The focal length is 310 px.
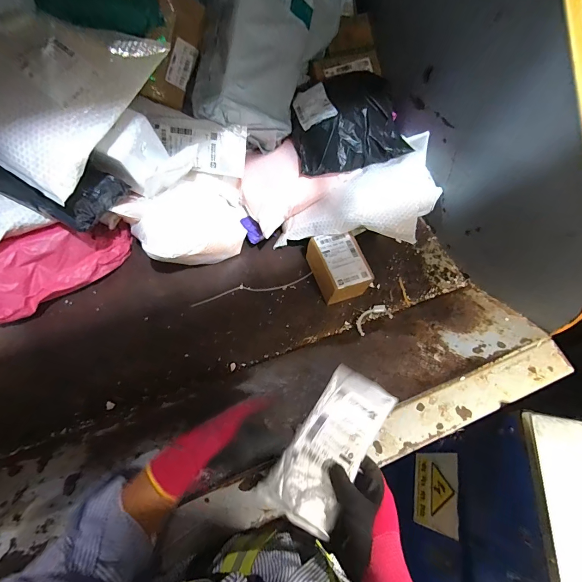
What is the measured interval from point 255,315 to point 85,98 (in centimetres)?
44.6

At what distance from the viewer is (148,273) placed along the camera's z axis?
67.0cm

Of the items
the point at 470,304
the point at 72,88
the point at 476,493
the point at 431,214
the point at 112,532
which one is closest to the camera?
the point at 112,532

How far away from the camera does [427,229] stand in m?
0.80

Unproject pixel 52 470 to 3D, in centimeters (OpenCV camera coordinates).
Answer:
(-36.7, 27.6, 48.4)

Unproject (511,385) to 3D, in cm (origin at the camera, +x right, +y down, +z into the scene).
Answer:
(37.9, 16.3, 54.3)

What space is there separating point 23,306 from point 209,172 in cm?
41.9

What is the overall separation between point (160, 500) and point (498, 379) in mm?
546

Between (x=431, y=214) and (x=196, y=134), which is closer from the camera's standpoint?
(x=196, y=134)

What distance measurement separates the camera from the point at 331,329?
66.4 cm

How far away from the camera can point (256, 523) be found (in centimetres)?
42.6

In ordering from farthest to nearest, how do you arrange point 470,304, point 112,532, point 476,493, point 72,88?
point 470,304
point 476,493
point 72,88
point 112,532

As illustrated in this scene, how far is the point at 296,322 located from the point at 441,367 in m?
0.28

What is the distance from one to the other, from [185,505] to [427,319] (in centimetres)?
53.2

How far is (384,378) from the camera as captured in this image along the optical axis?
1.796ft

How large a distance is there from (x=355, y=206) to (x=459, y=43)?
0.35 meters

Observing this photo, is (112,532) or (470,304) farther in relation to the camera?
(470,304)

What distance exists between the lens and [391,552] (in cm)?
34.2

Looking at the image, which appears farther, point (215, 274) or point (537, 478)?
point (215, 274)

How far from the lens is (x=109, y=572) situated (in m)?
0.30

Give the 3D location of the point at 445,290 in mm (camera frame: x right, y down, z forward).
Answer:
(356, -2, 726)

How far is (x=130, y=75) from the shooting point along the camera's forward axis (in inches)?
17.89

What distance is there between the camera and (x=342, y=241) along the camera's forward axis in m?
0.66
